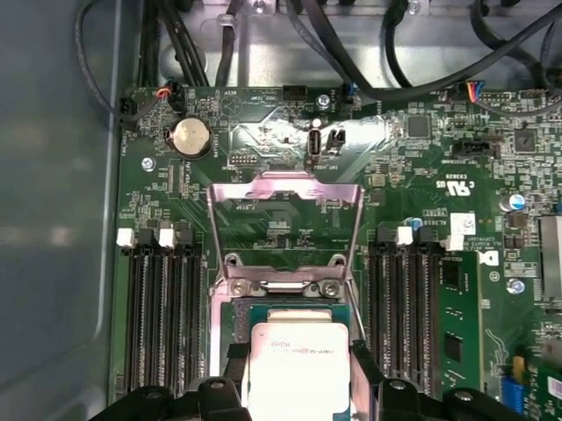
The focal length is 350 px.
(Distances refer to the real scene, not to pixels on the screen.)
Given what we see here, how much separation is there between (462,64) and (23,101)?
0.730ft

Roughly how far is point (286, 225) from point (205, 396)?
101 millimetres

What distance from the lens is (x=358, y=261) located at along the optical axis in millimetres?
182

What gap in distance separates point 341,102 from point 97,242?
0.471 ft

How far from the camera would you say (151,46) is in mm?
210

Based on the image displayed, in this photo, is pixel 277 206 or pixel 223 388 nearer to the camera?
pixel 223 388

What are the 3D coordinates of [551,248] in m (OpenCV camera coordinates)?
(0.139, 0.018, 0.176)

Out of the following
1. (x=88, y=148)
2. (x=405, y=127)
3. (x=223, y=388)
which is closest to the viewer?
(x=223, y=388)

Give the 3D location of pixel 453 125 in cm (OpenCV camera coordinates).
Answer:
(9.5, -4.8, 18.9)

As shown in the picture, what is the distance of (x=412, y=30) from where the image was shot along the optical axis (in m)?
0.208

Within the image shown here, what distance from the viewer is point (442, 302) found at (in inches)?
6.71

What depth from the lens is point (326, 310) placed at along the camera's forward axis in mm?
158

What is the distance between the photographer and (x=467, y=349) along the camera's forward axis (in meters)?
0.153

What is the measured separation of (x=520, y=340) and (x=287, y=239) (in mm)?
131

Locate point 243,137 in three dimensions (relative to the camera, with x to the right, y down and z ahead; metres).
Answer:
(-0.019, -0.042, 0.189)

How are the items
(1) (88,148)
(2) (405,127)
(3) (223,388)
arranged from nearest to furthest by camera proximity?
(3) (223,388) < (1) (88,148) < (2) (405,127)

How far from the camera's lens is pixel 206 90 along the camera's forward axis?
19.2 cm

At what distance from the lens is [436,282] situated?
6.84 inches

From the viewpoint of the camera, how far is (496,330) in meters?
0.179

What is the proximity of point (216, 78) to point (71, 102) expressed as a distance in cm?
8.4

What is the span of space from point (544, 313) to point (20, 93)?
254 millimetres

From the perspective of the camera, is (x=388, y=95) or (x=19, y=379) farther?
(x=388, y=95)

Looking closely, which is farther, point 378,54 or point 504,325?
point 378,54
